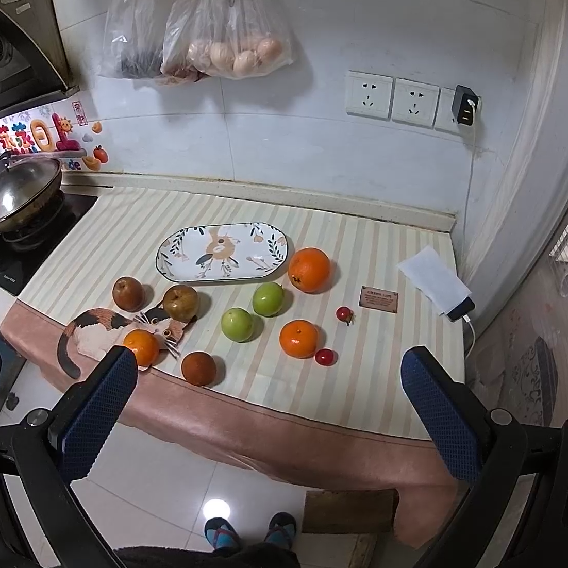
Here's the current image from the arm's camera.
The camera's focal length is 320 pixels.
From this vantage point, how far off is the brown card seen at (378, 299) in mm? A rough figure will do. Write numbers in words. -> Five hundred seventy-eight millimetres
Camera-to-plate seen at (223, 252) range in mm? A rough figure will do. Write numbers in words. -> Six hundred seventy-six millimetres
How long is the plate seen at (223, 252) please in mm? A rough figure will do. Write numbers in words. -> Two hundred eighty-one millimetres
need distance the brown card seen at (378, 299) to the stove seen at (9, 259)
I need it in mm. A rough figure will do. Write numbers in words. -> Nine hundred ninety-nine millimetres
